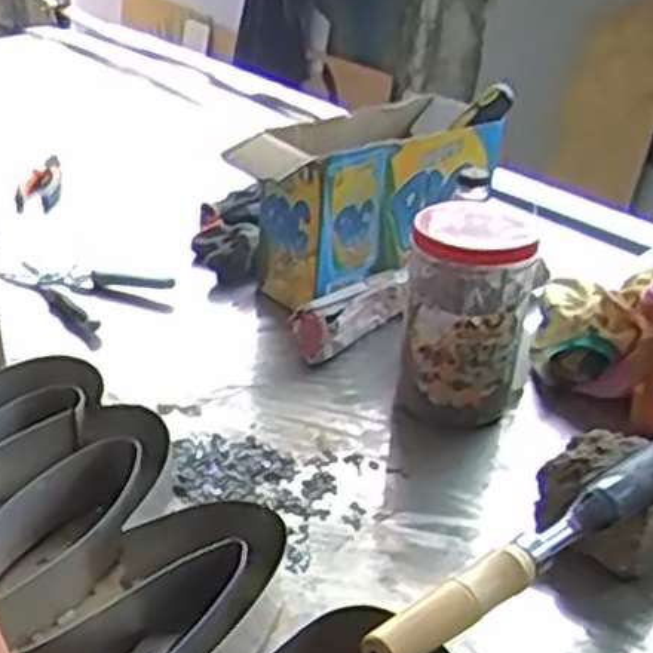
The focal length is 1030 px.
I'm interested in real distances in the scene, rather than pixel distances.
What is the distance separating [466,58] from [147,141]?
2.324ft

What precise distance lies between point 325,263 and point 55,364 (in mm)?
305

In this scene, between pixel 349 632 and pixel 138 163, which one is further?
pixel 138 163

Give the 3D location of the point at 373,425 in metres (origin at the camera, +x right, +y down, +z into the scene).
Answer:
(0.040, 0.086, 0.907)

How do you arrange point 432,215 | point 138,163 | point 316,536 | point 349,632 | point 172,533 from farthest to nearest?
point 138,163 → point 432,215 → point 316,536 → point 172,533 → point 349,632

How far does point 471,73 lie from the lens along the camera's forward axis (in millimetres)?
2313

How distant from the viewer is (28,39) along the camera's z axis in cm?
222.3

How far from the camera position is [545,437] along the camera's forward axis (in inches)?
38.63

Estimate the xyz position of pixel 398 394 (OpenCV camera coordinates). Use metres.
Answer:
(0.063, 0.061, 0.932)

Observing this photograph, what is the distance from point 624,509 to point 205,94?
1.459 meters

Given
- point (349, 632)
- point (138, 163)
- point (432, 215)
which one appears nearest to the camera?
point (349, 632)

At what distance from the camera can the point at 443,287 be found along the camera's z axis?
34.26 inches

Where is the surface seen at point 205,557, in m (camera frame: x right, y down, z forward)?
(-0.081, 0.155, 0.681)

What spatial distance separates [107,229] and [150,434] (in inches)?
57.08

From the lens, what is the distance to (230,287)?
1.128 m

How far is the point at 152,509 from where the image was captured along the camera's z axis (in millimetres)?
758

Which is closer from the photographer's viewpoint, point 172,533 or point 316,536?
point 172,533

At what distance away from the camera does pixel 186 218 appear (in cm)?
202.2

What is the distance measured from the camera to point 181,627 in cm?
66.3

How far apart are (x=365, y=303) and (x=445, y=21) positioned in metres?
1.431

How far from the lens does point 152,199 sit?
2.086 m

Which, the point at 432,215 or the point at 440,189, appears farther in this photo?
the point at 440,189

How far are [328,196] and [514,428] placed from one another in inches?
11.12
